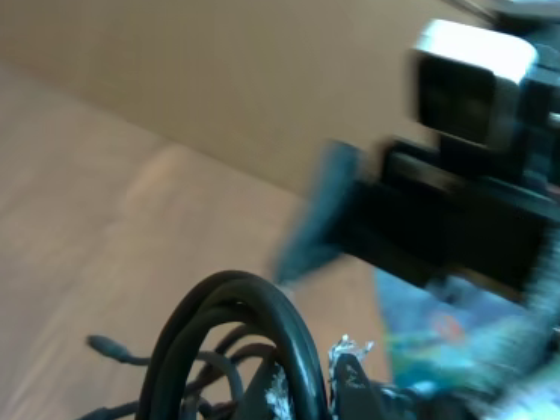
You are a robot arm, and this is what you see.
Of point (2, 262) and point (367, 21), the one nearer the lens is point (2, 262).
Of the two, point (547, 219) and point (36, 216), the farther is point (36, 216).
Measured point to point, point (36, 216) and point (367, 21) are 55cm apart.
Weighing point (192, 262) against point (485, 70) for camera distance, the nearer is point (485, 70).
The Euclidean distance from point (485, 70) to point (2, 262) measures 54cm.
